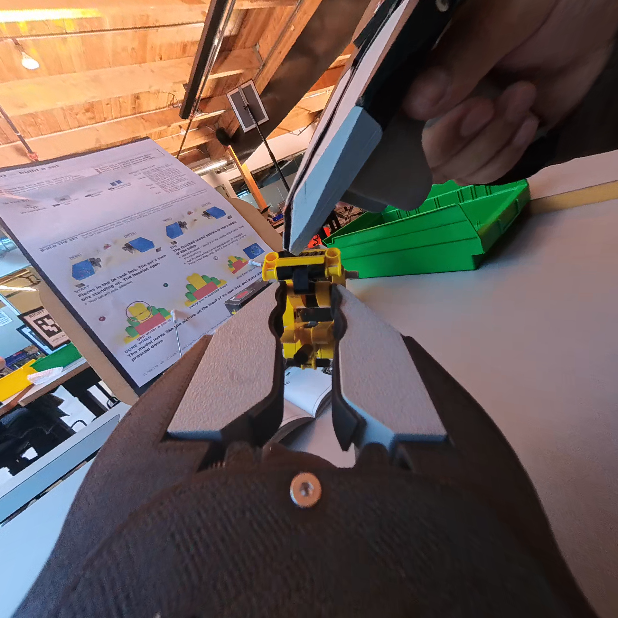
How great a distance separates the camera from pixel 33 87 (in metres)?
3.058

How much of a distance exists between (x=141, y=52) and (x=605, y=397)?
17.472ft

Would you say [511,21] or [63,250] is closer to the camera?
[511,21]

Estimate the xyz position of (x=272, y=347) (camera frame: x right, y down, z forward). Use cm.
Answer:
(-1.2, 1.3, 8.8)

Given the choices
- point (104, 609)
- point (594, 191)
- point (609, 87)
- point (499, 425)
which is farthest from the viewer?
point (594, 191)

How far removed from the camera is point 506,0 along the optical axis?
3.85 inches

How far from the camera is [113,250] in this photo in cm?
37.3

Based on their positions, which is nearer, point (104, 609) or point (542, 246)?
point (104, 609)

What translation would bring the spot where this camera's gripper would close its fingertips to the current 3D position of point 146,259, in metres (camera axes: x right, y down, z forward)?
(-0.239, -0.058, 0.231)

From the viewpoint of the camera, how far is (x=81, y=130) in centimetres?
424.6

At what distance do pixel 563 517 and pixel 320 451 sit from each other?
15.4 cm

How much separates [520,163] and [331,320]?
0.469 feet

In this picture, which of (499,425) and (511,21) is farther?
(499,425)

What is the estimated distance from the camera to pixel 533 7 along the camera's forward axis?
100 mm

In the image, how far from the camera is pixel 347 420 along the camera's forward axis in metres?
0.071

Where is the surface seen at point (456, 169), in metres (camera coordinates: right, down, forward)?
(0.086, -0.081, 0.151)

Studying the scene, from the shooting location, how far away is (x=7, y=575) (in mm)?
268

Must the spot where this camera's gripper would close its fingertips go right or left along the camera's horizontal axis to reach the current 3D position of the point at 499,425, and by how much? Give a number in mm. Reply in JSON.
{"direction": "right", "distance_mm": 132}

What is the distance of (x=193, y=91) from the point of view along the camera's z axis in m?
4.040

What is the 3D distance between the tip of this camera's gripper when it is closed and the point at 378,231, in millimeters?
327

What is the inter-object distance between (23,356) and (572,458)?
21.731 feet

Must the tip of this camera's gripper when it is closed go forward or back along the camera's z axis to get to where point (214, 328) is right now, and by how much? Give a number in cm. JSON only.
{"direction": "forward", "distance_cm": 22.5}

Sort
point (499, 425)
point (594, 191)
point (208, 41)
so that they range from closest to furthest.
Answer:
point (499, 425) → point (594, 191) → point (208, 41)

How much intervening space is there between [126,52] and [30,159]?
221.4cm

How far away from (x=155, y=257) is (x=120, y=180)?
18.6 cm

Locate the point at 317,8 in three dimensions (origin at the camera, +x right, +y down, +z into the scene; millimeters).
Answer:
(114, -4182, 3612)

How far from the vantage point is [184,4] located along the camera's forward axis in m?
2.787
